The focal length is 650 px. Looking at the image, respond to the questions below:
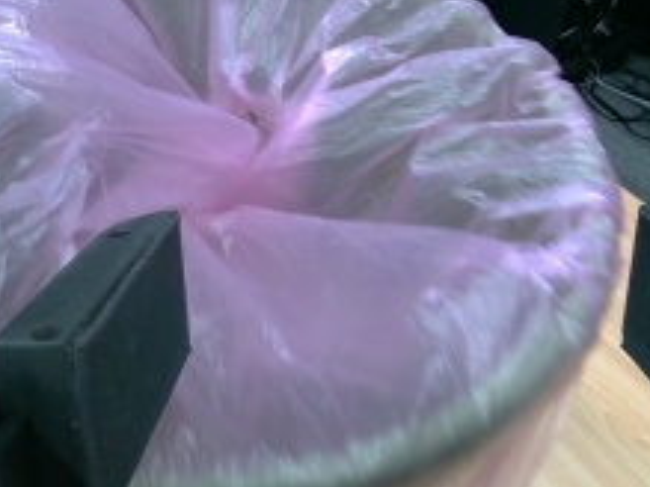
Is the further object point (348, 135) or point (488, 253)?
point (348, 135)

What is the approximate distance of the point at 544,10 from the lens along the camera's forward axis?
1609mm

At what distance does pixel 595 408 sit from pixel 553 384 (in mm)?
264

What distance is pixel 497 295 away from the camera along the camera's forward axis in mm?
126

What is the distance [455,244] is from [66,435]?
0.094 m

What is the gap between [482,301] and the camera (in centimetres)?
12.6

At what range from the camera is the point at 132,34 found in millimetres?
186

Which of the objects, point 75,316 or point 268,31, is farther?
point 268,31

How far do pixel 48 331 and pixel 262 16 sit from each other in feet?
0.494

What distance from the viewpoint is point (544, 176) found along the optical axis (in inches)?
6.19

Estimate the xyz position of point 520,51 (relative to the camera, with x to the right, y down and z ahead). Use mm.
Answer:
(56, -55, 180)

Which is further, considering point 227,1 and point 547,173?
point 227,1

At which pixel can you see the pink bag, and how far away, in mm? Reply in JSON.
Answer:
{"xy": [218, 144], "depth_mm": 174}

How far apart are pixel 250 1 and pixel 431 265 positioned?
10.9 centimetres

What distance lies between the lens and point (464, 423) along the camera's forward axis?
11.4 centimetres

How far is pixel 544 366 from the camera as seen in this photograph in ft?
0.392

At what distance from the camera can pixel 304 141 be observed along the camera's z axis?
183 mm

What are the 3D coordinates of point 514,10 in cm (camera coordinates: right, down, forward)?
(50.2, -61.4, 164.3)
